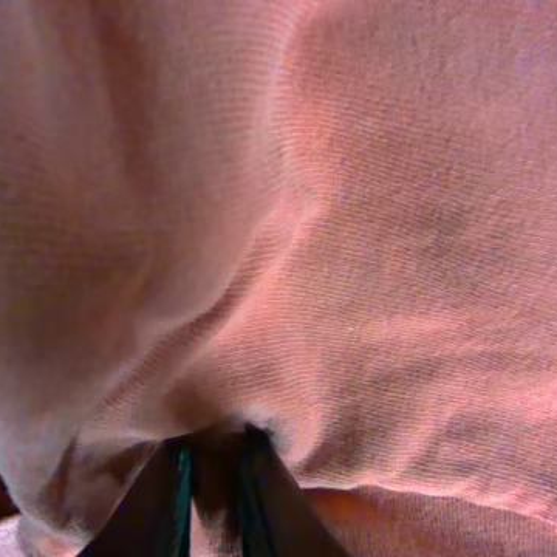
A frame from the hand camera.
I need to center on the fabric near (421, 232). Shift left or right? right
